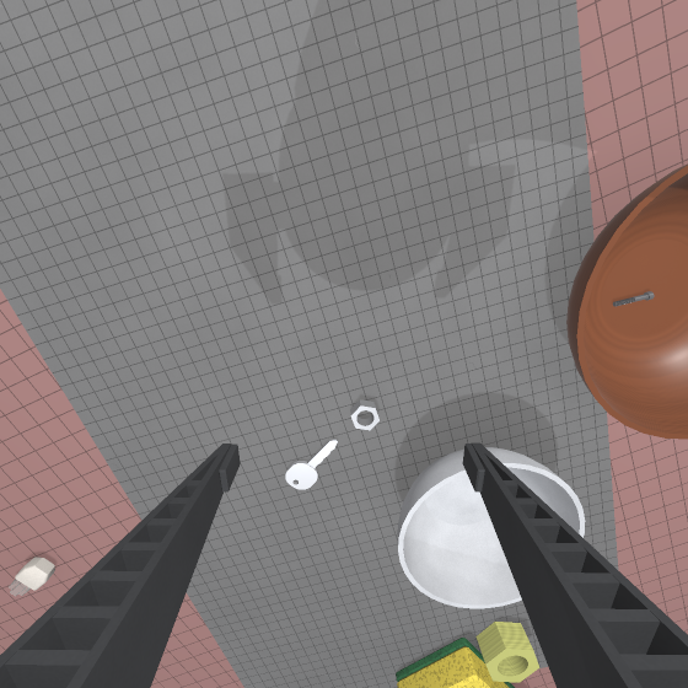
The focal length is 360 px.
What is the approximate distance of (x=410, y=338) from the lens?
219mm

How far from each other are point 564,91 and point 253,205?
166 mm

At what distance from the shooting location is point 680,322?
0.22 m

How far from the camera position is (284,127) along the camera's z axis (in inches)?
7.16

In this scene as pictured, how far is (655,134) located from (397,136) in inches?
5.30

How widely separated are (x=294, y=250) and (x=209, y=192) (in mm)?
52

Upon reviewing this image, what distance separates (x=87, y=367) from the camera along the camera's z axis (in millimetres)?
220

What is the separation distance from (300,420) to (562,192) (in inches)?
7.85

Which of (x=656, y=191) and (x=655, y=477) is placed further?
(x=655, y=477)

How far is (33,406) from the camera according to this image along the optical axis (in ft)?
0.75

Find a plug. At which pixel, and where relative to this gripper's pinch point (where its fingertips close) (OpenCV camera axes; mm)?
(32,576), offset (-222, 124, 124)

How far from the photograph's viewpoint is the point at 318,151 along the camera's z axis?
186mm

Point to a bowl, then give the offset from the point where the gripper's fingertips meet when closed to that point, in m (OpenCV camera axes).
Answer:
(465,533), offset (0.083, 0.094, 0.124)

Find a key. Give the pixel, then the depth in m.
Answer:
(308, 468), 0.243 m

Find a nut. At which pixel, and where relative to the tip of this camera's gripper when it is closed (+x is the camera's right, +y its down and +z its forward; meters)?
(367, 422), offset (0.013, 0.009, 0.098)

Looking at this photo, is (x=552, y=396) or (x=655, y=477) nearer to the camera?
(x=552, y=396)

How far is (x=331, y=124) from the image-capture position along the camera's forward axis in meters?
0.18

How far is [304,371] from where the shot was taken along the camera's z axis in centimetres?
22.4

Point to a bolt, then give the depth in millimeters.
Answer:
[635,299], 207 millimeters

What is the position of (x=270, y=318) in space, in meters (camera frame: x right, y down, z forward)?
(-0.043, -0.015, 0.213)

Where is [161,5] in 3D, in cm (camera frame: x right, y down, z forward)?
(-8.3, -15.3, 16.5)
